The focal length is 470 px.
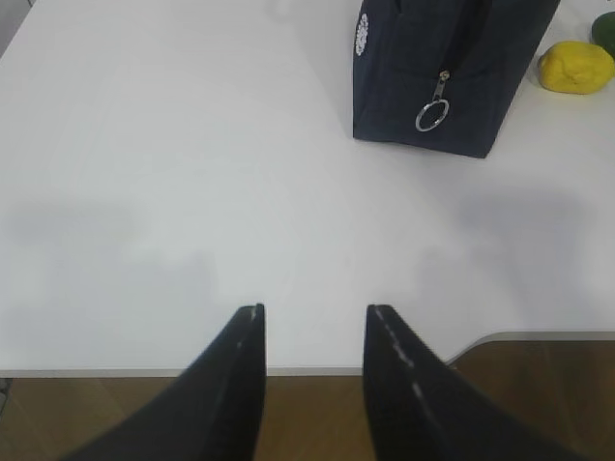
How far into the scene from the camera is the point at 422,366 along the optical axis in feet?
0.289

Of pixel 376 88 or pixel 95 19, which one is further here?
pixel 95 19

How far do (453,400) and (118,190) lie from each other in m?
0.281

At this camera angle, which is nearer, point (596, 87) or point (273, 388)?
point (273, 388)

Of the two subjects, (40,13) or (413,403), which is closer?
(413,403)

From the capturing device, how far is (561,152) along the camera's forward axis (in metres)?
0.328

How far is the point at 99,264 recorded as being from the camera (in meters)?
0.281

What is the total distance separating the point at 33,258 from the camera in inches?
11.16

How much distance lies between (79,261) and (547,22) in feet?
0.984

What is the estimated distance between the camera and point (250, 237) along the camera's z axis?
0.291 meters

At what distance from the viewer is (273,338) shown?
25.7 cm

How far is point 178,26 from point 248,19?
60 millimetres

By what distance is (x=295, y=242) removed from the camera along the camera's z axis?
0.289 metres

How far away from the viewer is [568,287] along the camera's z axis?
27.3 cm

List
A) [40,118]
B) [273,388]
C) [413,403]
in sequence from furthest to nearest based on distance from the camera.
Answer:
[40,118], [273,388], [413,403]

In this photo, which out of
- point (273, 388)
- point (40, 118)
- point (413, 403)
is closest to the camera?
point (413, 403)

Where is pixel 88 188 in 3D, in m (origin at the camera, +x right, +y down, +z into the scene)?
(-0.143, -0.027, 0.311)

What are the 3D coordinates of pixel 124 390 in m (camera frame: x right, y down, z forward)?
(-0.096, 0.084, 0.255)

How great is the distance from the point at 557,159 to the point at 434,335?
16.0cm

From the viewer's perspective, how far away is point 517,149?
328 millimetres

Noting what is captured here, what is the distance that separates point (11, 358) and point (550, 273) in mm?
298

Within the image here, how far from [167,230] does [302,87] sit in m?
0.153

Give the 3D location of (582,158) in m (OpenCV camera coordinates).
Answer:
(0.187, -0.049, 0.325)
